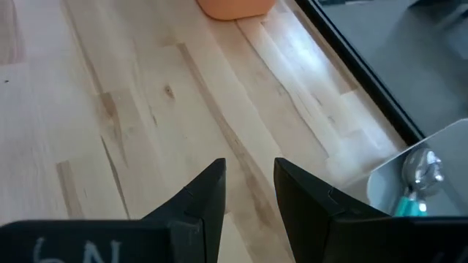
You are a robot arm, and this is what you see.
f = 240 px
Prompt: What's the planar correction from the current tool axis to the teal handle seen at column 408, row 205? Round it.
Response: Go 19 centimeters right and 12 centimeters down.

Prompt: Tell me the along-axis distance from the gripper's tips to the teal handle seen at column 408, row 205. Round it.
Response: Close to 12 centimeters.

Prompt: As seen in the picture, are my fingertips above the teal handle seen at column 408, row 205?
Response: Yes.

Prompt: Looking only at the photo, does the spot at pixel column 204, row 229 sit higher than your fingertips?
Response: No.

